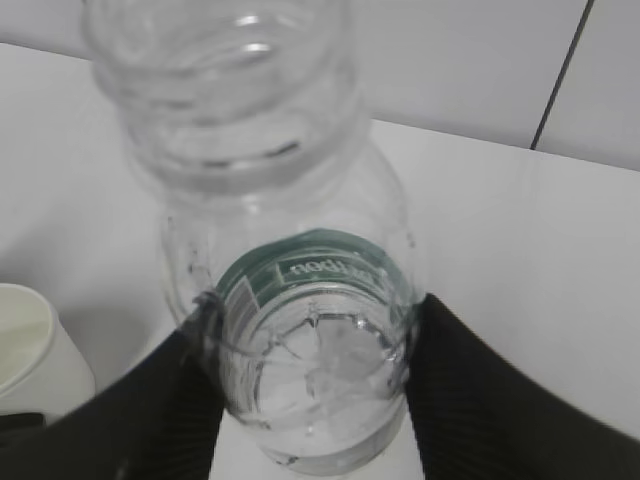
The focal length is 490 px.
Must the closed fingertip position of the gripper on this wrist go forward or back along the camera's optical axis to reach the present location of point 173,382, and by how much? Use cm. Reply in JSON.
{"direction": "back", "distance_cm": 4.1}

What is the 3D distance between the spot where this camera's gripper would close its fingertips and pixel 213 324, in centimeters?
3.0

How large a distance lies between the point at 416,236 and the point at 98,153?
11.29 inches

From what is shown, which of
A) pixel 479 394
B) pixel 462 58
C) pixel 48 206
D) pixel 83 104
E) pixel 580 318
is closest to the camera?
pixel 479 394

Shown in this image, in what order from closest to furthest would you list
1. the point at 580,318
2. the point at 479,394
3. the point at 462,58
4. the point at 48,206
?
the point at 479,394
the point at 580,318
the point at 462,58
the point at 48,206

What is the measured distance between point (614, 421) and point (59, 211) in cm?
41.5

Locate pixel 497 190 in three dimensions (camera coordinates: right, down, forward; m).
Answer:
(0.133, -0.024, 0.373)

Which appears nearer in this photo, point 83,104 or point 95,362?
point 95,362

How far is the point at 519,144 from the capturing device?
395 mm

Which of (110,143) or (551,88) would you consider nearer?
(551,88)

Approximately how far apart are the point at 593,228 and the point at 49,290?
391 mm

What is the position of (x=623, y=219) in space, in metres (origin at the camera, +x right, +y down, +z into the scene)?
(0.212, -0.002, 0.348)

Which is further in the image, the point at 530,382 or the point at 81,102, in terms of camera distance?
the point at 81,102

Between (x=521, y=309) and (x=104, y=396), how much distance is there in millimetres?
291

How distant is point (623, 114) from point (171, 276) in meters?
0.34

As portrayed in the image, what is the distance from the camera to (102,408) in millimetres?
73

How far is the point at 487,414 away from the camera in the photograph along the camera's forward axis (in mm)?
71

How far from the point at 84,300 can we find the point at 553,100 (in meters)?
0.36

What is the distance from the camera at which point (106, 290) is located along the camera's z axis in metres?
0.35

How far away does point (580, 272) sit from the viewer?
328 mm

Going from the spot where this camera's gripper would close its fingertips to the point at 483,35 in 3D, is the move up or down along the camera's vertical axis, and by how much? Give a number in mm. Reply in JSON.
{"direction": "up", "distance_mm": 151}

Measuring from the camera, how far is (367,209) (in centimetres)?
36.5

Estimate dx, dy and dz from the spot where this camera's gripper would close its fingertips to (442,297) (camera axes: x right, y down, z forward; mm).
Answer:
(81, 25, 206)

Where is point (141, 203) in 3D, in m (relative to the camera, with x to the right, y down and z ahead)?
(-0.146, -0.015, 0.399)

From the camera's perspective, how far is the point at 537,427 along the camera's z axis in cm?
6.7

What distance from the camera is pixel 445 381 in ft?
0.29

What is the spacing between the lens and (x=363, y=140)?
0.40 metres
